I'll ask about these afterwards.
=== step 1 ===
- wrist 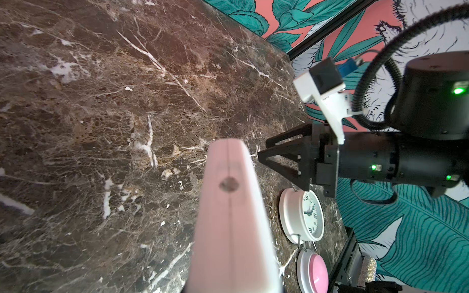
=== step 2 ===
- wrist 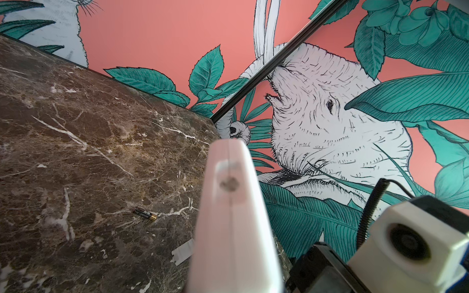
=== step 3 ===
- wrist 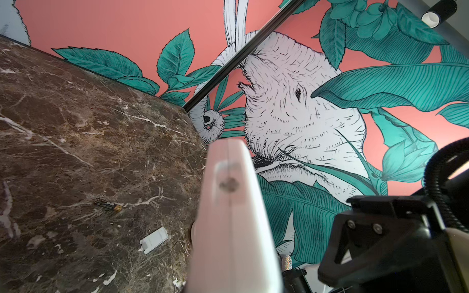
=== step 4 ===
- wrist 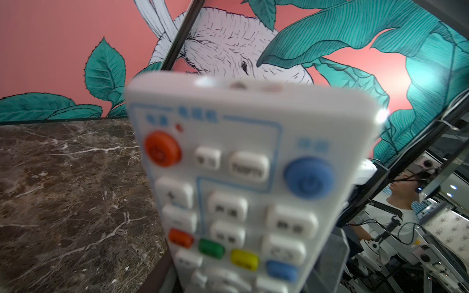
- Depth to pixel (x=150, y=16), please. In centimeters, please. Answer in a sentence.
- The camera depth at pixel (x=150, y=16) is 61.1 centimetres.
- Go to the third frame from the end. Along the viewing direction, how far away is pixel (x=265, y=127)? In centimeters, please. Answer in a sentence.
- The picture puts pixel (x=265, y=127) at a depth of 84.2 centimetres.
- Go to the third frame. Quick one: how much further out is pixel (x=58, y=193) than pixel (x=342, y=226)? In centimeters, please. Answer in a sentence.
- From the viewpoint, pixel (x=58, y=193) is farther than pixel (x=342, y=226) by approximately 8.8 centimetres.
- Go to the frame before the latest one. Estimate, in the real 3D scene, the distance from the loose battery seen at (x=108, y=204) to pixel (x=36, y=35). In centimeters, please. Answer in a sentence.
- The estimated distance from pixel (x=36, y=35) to the loose battery seen at (x=108, y=204) is 40.4 centimetres.
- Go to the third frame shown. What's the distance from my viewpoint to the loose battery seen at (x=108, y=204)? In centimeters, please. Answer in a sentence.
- The camera sees the loose battery seen at (x=108, y=204) at a depth of 29.1 centimetres.
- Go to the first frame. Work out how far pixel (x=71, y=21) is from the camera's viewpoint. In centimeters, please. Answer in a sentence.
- The camera sees pixel (x=71, y=21) at a depth of 20.4 centimetres.
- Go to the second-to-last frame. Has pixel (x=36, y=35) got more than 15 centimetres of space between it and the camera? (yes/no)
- yes
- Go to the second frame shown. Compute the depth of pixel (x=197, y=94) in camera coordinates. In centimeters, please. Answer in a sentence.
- The distance from the camera to pixel (x=197, y=94) is 74.9 centimetres.
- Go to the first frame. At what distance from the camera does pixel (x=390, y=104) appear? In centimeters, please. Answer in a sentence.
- Along the camera's viewing axis, pixel (x=390, y=104) is 18.3 centimetres out.
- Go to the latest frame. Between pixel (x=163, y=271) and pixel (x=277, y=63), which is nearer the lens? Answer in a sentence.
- Weighing pixel (x=277, y=63) against pixel (x=163, y=271) for camera distance, the nearer is pixel (x=163, y=271).
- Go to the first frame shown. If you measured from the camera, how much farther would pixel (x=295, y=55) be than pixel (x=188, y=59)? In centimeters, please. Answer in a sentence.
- The depth of pixel (x=295, y=55) minus the depth of pixel (x=188, y=59) comes out to 44.1 centimetres.
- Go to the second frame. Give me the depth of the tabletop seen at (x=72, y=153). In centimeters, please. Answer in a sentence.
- Measured from the camera, the tabletop seen at (x=72, y=153) is 27.6 centimetres away.
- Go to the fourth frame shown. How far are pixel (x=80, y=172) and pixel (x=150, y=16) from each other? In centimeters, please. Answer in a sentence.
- The real-world distance between pixel (x=80, y=172) and pixel (x=150, y=16) is approximately 54.6 centimetres.
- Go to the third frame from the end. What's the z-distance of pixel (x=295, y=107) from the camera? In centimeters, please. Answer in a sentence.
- The camera is separated from pixel (x=295, y=107) by 78.6 centimetres.
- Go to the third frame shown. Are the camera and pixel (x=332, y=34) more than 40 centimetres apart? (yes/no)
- yes
